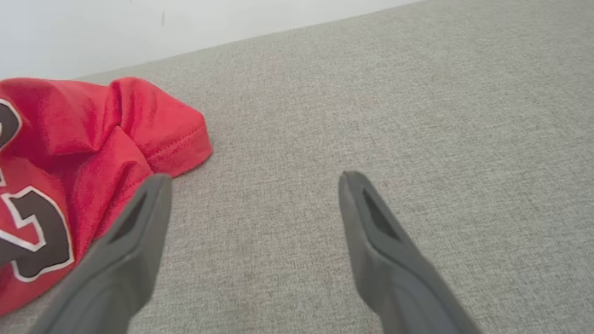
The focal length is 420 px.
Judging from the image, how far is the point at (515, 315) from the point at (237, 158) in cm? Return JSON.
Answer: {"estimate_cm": 15.6}
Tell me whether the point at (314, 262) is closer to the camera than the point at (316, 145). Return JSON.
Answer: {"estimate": true}
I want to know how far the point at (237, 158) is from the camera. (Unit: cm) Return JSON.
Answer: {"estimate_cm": 24.1}
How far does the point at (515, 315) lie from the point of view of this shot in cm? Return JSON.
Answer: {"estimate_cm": 15.2}
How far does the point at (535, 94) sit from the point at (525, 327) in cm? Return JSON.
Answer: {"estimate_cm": 15.4}
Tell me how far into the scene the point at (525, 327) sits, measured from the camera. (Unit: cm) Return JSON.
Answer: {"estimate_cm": 14.9}
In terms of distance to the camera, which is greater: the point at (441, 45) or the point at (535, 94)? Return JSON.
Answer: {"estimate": "point at (441, 45)"}
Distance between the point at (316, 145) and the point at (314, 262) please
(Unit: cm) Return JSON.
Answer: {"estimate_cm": 8.1}
